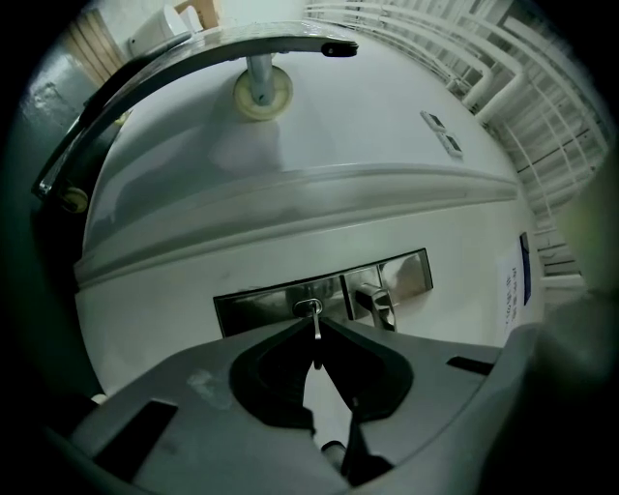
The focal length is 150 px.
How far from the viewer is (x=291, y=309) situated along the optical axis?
170 millimetres

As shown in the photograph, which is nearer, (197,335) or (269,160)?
(197,335)

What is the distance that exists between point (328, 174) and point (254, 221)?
0.138 metres

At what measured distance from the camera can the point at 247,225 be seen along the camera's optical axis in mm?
200

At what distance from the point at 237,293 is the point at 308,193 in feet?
0.570

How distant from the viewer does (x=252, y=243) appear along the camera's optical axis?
0.630ft

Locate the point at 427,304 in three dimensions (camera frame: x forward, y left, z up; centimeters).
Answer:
(19.1, -18.6, -9.2)

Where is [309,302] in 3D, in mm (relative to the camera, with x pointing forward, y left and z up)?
(172, 2, -67)

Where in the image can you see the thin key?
[316, 327]

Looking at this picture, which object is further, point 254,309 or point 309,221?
point 309,221

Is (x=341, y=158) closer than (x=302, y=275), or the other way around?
(x=302, y=275)

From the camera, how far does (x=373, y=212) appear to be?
215mm

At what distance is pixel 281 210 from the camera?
208mm

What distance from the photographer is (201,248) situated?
18.7cm

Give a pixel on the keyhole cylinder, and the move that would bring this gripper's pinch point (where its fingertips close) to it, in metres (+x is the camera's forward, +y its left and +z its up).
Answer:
(308,306), offset (0.061, 0.012, -0.020)

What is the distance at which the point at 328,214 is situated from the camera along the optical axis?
21.1 cm

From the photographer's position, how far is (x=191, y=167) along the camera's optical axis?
9.24 inches

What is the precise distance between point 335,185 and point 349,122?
0.206m

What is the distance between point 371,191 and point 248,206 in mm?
198
